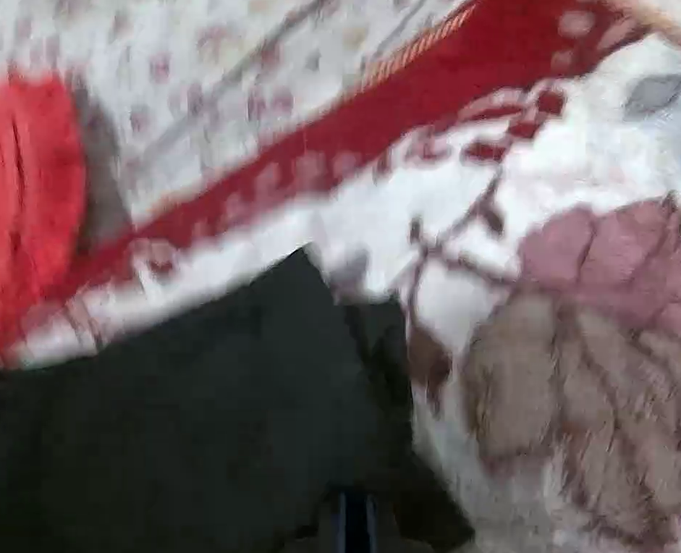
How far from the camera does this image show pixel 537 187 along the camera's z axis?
19.2cm

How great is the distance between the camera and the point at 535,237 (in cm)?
16.9

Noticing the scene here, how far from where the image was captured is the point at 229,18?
0.41 metres

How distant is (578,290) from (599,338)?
0.072ft

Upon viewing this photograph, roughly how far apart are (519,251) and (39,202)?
0.43m

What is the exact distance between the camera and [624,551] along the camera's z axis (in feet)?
0.27

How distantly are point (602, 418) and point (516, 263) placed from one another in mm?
68

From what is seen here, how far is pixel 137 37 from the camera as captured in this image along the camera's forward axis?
424 mm

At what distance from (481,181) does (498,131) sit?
52 mm

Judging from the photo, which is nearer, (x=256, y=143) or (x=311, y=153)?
(x=311, y=153)

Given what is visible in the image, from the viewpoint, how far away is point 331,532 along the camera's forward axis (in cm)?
9.2

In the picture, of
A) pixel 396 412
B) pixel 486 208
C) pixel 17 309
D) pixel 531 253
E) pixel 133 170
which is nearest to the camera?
pixel 396 412

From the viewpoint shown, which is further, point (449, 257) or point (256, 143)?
point (256, 143)

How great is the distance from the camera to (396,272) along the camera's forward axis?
190 mm

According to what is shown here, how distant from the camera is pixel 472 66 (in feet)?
0.91

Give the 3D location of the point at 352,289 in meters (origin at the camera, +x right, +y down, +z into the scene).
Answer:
(0.006, 0.006, 0.202)

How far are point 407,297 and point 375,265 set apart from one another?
3.0cm

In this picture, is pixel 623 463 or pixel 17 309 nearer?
pixel 623 463

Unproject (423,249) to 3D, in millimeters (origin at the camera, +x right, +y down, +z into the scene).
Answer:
(35, -12, 189)

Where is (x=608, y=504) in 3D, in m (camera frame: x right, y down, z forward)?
(0.074, 0.057, 0.093)

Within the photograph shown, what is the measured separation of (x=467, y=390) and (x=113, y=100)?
0.48m

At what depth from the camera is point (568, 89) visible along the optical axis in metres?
0.22

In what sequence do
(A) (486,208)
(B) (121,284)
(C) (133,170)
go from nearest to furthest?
(A) (486,208)
(B) (121,284)
(C) (133,170)
